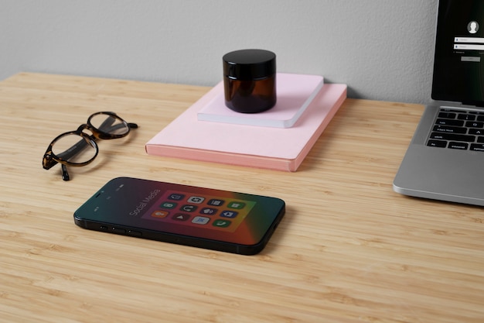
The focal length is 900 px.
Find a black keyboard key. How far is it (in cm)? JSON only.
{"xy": [452, 137], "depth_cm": 78.4}
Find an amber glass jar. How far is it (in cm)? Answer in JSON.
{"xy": [250, 80], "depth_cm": 82.3}
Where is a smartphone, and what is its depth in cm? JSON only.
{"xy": [182, 214], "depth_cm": 71.3}
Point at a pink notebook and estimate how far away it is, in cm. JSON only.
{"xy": [247, 136], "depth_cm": 81.5}
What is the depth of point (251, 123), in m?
0.836
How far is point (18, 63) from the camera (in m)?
1.068
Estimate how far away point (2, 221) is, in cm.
73.1
